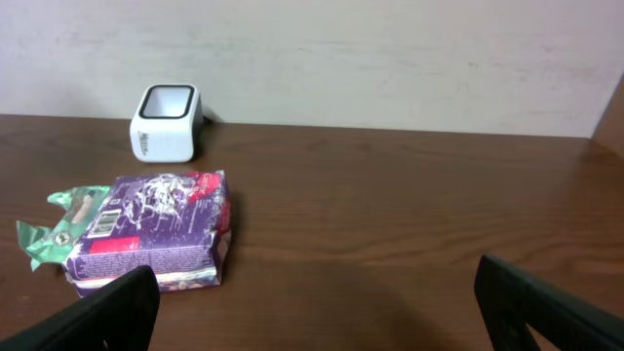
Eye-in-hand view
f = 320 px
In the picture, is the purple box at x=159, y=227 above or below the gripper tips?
In the picture, the purple box at x=159, y=227 is above the gripper tips.
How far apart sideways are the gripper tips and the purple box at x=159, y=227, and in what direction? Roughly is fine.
The off-center distance of the purple box at x=159, y=227 from the gripper centerline is 13cm left.
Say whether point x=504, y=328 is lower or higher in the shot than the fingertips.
In the shot, point x=504, y=328 appears lower than the fingertips.
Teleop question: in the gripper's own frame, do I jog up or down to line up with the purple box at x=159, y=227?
In the gripper's own frame, the vertical direction toward the purple box at x=159, y=227 is down.
